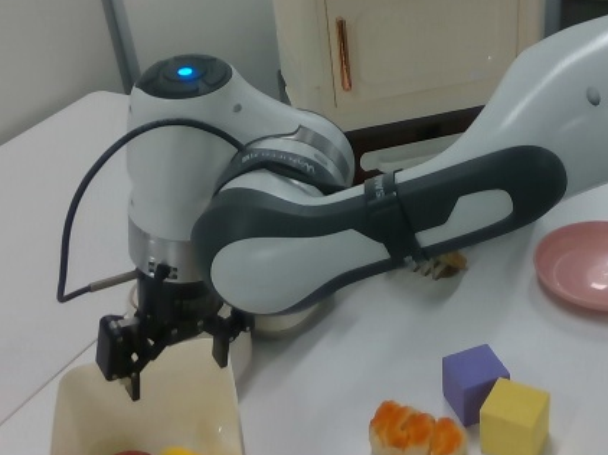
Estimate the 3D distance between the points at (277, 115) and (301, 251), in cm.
12.6
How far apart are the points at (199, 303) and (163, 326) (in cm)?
5.6
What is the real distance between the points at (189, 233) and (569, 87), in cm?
31.3
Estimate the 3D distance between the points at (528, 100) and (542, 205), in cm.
6.8
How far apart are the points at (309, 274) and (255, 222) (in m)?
0.050
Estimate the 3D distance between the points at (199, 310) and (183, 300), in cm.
2.2
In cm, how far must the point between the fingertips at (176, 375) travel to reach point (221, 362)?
4.5
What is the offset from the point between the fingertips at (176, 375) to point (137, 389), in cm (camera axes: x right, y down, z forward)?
-2.9, 0.6, -3.9
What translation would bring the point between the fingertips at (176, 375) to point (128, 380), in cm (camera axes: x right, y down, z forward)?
-3.5, -0.4, -4.7
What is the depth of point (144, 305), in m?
0.765
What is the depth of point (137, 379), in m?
0.815
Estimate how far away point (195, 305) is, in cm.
75.6
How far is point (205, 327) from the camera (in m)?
0.811
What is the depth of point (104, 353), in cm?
78.4
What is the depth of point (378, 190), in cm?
56.9
